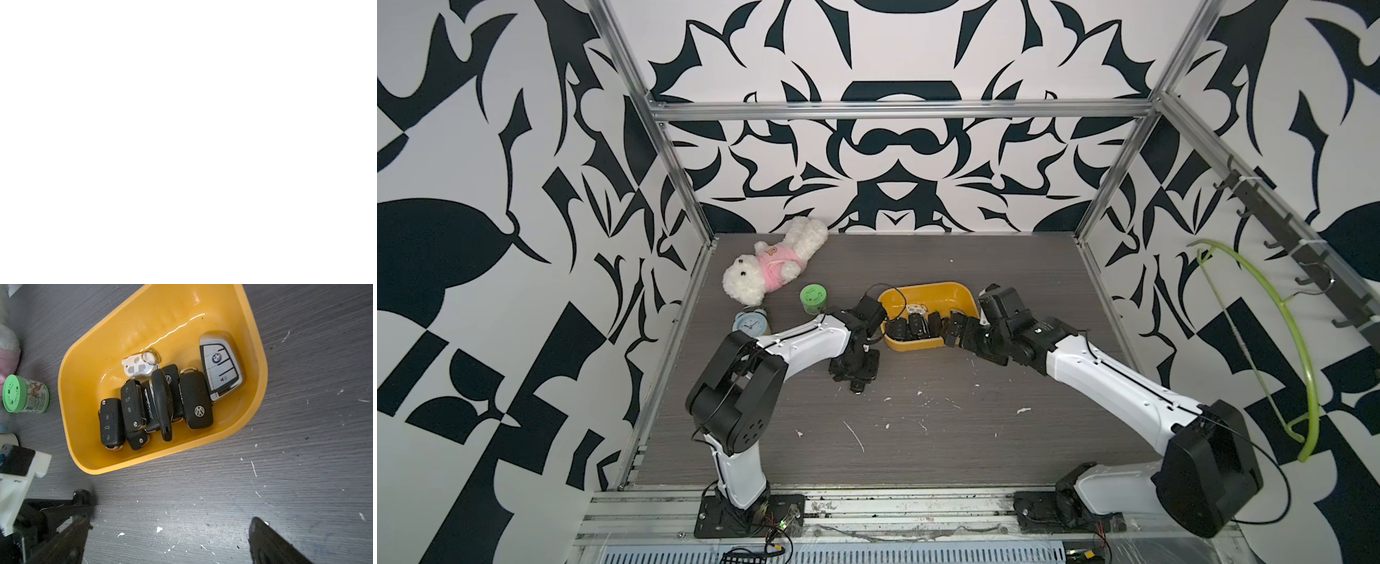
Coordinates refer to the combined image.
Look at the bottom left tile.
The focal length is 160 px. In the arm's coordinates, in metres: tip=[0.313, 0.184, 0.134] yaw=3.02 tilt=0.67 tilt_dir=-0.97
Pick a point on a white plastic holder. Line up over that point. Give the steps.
White plastic holder: at (10, 494)
Going straight down, the gripper lands at: (219, 477)
Gap right in the image ≈ -0.213 m
Gap up in the image ≈ -0.017 m
Image right, in the arm's axes = (cos(yaw), sin(yaw)) = (cos(3.02), sin(3.02)) = (-0.993, 0.121)
Image up, in the arm's axes = (-sin(yaw), cos(yaw)) = (-0.121, -0.993)
Move = gap right × image right + gap up × image up = -0.213 × (-0.993, 0.121) + (-0.017) × (-0.121, -0.993) = (0.214, -0.009) m
Target = tip + move = (0.313, 0.184) + (0.214, -0.009) = (0.527, 0.175) m
Length of the move = √(0.214² + (-0.009)²) = 0.214 m
Lined up to begin with (within 0.02 m)? 0.214 ≥ 0.02, so no
